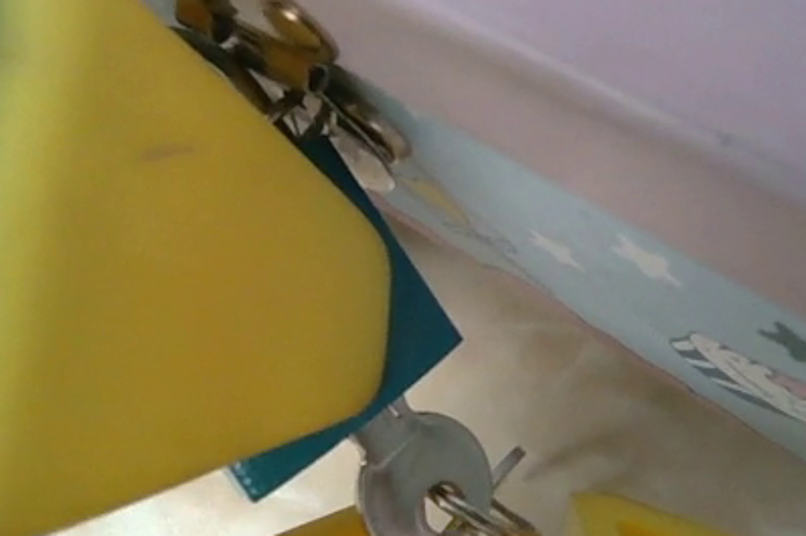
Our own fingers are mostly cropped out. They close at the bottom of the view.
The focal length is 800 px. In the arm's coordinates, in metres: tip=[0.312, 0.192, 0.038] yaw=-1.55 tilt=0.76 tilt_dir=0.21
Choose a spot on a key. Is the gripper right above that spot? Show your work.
Key: pixel (424, 488)
Spot straight below the gripper: (499, 531)
Offset right in the image ~ -0.004 m
Offset up in the image ~ 0.006 m
Image right, in the arm's axes = (cos(yaw), sin(yaw)) = (cos(-1.55), sin(-1.55)) = (0.021, -1.000)
Image up, in the arm's axes = (-sin(yaw), cos(yaw)) = (1.000, 0.021)
Move = offset right * image right + offset up * image up = -0.004 * (0.021, -1.000) + 0.006 * (1.000, 0.021) = (0.006, 0.004) m
New position = tip + move = (0.312, 0.192) + (0.006, 0.004) = (0.318, 0.196) m
Distance to move = sqrt(0.006**2 + 0.004**2) = 0.007 m
Lined up (within 0.02 m)? 0.007 < 0.02, so yes
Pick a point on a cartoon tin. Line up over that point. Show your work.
Cartoon tin: pixel (758, 43)
Spot straight below the gripper: (499, 531)
Offset right in the image ~ 0.026 m
Offset up in the image ~ 0.029 m
Image right, in the arm's axes = (cos(yaw), sin(yaw)) = (cos(-1.55), sin(-1.55)) = (0.021, -1.000)
Image up, in the arm's axes = (-sin(yaw), cos(yaw)) = (1.000, 0.021)
Move = offset right * image right + offset up * image up = 0.026 * (0.021, -1.000) + 0.029 * (1.000, 0.021) = (0.030, -0.025) m
New position = tip + move = (0.312, 0.192) + (0.030, -0.025) = (0.342, 0.167) m
Distance to move = sqrt(0.030**2 + (-0.025)**2) = 0.039 m
Lined up to begin with (within 0.02 m)? 0.039 >= 0.02, so no
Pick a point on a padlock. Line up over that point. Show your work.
Padlock: pixel (397, 330)
Spot straight below the gripper: (499, 531)
Offset right in the image ~ -0.004 m
Offset up in the image ~ 0.020 m
Image right, in the arm's axes = (cos(yaw), sin(yaw)) = (cos(-1.55), sin(-1.55)) = (0.021, -1.000)
Image up, in the arm's axes = (-sin(yaw), cos(yaw)) = (1.000, 0.021)
Move = offset right * image right + offset up * image up = -0.004 * (0.021, -1.000) + 0.020 * (1.000, 0.021) = (0.020, 0.004) m
New position = tip + move = (0.312, 0.192) + (0.020, 0.004) = (0.332, 0.196) m
Distance to move = sqrt(0.020**2 + 0.004**2) = 0.02040 m
Lined up to begin with (within 0.02 m)? 0.02040 >= 0.02, so no
